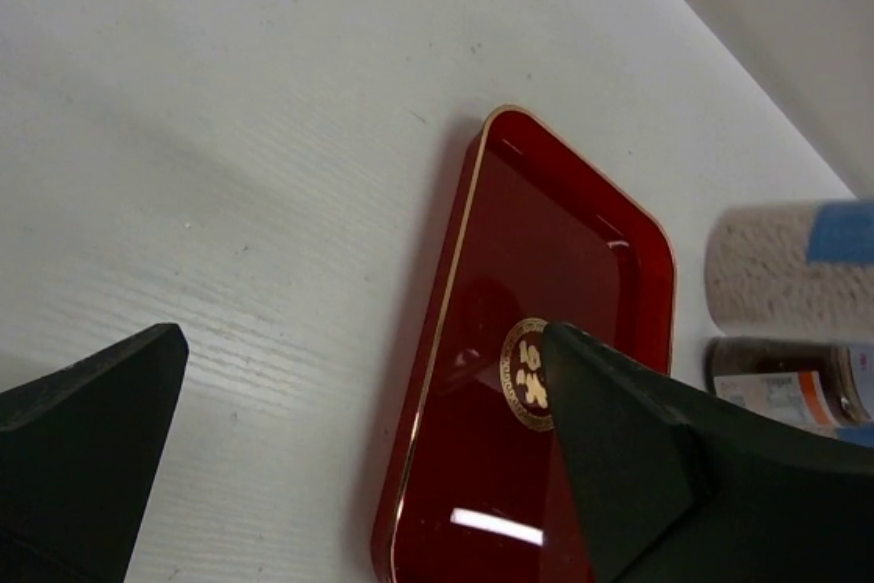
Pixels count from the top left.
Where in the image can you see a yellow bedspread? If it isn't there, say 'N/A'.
N/A
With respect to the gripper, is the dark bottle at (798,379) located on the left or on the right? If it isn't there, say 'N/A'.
right
